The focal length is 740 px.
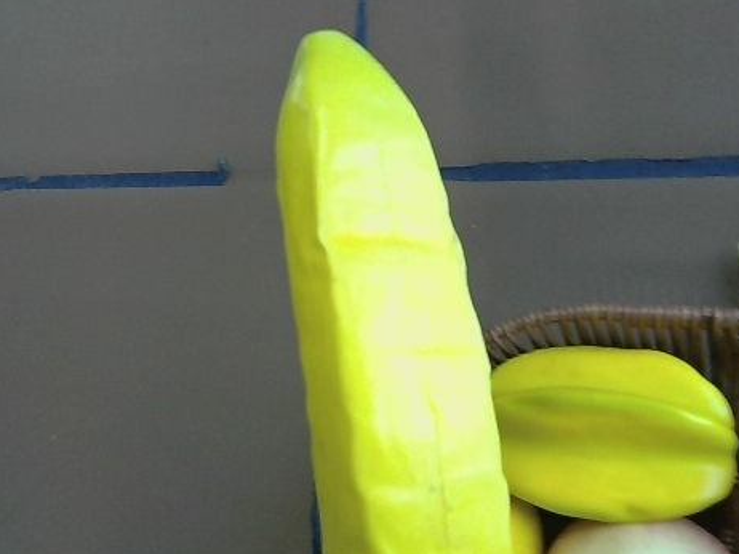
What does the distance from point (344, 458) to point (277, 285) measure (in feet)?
1.031

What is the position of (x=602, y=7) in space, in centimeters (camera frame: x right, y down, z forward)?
(12.0, -13.9, 37.8)

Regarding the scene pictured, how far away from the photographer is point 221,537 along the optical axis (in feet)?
1.430

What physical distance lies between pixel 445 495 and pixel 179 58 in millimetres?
434

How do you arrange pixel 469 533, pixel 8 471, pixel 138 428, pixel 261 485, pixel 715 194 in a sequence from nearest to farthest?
pixel 469 533, pixel 715 194, pixel 261 485, pixel 138 428, pixel 8 471

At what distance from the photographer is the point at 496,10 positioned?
40.2cm

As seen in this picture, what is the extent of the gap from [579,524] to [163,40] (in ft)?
1.322

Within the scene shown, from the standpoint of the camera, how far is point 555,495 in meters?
0.291

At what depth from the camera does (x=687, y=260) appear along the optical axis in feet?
1.139

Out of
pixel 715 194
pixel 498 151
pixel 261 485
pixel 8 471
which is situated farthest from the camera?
pixel 8 471

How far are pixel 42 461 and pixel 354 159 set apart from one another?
448 millimetres

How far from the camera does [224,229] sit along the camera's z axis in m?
0.463

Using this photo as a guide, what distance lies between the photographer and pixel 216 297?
0.459 metres

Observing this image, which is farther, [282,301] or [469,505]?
[282,301]

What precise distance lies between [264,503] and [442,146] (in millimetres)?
225

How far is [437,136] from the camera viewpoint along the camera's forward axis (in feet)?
1.340

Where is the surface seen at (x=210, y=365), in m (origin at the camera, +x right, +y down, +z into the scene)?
(-0.097, 0.054, 0.454)

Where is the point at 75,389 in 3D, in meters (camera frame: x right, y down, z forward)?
(-0.198, 0.076, 0.499)

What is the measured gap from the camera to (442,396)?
0.135 metres

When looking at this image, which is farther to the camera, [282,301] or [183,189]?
[183,189]

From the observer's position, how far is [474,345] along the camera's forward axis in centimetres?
14.1

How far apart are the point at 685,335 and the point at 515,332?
0.069m

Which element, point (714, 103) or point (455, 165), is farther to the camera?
point (455, 165)
